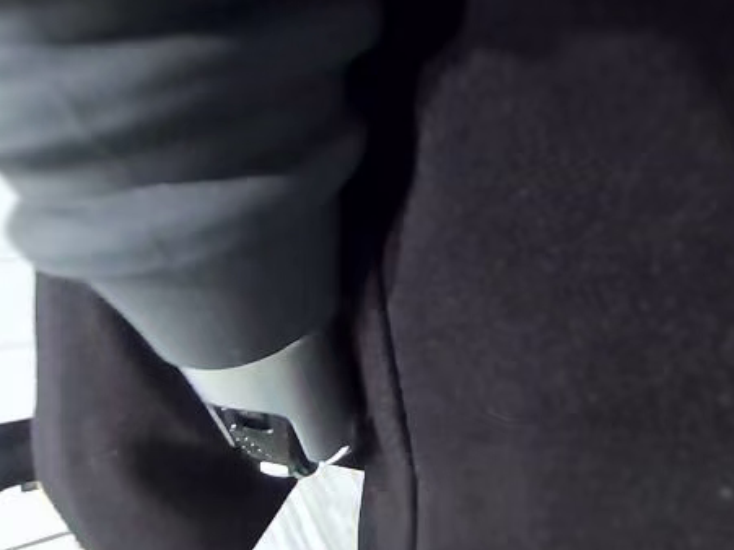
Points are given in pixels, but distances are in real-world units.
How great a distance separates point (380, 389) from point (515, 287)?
0.030 meters

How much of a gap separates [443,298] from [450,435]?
0.020m

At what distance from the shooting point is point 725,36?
3.9 cm

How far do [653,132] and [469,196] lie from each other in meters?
0.020

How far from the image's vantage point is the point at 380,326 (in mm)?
74

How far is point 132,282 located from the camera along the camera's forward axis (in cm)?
5.3

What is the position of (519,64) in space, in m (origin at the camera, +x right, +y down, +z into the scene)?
(0.017, -0.023, 0.052)

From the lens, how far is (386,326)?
73 mm

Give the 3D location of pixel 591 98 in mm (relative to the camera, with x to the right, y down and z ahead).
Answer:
(22, -18, 48)

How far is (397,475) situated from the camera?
77 mm

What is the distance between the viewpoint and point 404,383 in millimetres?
73

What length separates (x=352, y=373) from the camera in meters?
0.080

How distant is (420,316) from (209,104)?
3.8 centimetres

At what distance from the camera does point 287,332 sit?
0.217ft

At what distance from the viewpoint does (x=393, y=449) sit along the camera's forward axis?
77 millimetres

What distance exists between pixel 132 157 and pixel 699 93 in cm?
5.2

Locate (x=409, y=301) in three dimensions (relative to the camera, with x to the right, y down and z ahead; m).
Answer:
(0.006, 0.004, 0.069)
